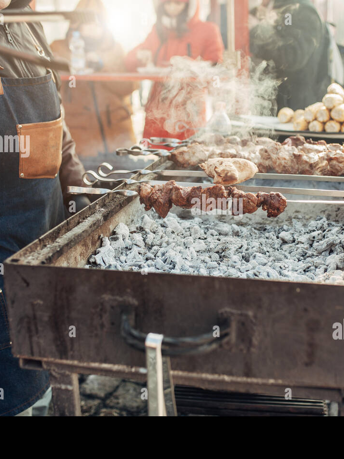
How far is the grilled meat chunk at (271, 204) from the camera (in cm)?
233.4
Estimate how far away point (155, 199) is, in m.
2.36
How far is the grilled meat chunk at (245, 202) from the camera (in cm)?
234.0
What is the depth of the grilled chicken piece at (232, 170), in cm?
265.4
